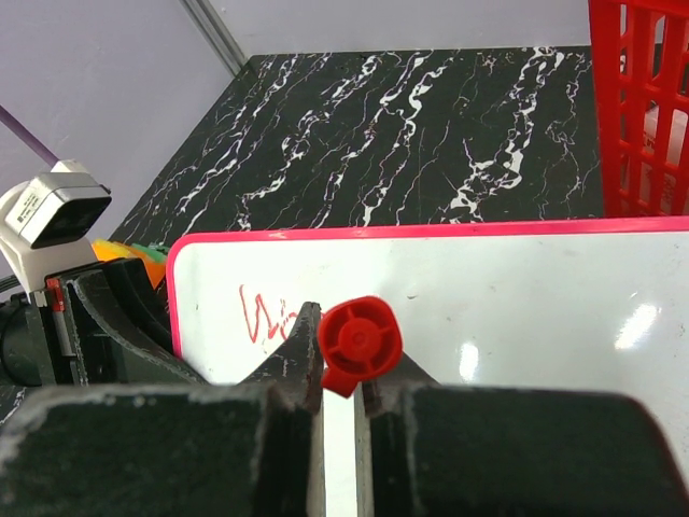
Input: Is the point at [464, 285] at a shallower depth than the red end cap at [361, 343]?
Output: No.
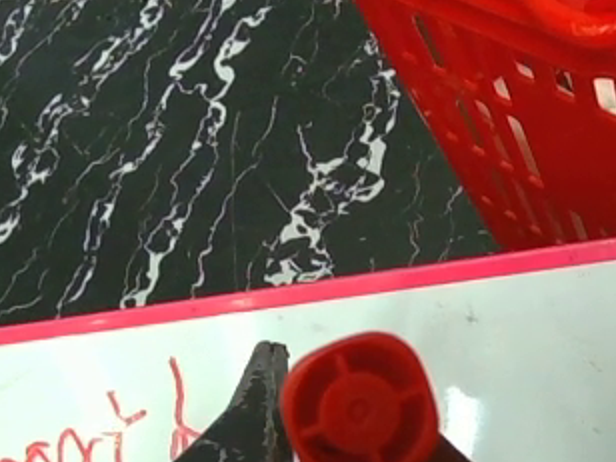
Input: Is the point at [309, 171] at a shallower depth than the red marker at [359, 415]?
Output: No.
